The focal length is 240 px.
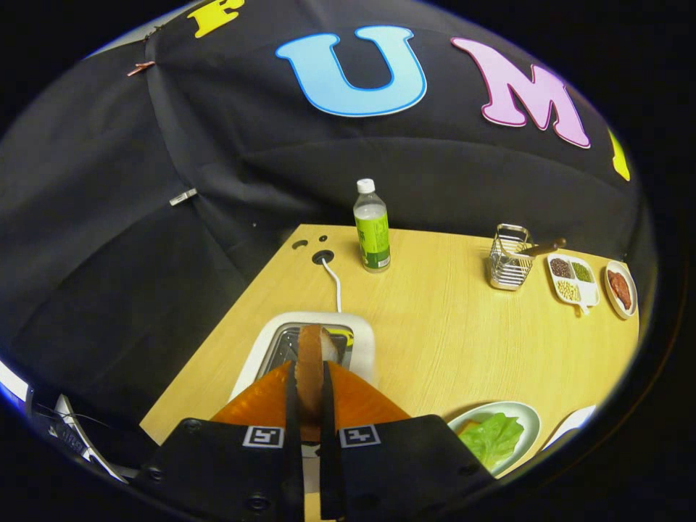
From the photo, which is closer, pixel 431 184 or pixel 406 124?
pixel 406 124

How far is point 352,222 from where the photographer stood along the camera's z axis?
2.313ft

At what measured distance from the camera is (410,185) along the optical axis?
555mm

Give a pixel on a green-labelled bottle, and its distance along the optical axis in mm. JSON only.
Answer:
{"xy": [373, 228], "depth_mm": 440}

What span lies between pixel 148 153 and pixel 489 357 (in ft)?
3.443

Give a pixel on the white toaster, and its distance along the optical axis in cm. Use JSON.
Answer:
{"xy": [358, 335], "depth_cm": 21.0}

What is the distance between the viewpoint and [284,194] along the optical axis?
0.692 m

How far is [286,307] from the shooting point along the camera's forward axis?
0.467 meters

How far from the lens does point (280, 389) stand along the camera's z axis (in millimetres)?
100

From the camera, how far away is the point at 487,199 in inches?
19.83

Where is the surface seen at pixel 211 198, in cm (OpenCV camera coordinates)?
(-47.3, -26.3, 71.3)

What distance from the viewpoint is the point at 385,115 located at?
17.01 inches

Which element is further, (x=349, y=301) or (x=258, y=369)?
(x=349, y=301)

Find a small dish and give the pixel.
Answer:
(620, 288)

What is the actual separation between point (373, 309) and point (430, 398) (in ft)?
0.696

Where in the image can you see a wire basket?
(510,258)

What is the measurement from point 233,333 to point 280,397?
0.396 meters

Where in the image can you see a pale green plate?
[528, 415]

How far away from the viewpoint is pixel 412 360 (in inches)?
13.09

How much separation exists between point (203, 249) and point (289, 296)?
0.490 m

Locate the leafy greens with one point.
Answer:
(493, 438)

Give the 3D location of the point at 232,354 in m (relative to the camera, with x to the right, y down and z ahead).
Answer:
(-0.213, 0.203, 0.377)

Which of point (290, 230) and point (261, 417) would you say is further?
point (290, 230)
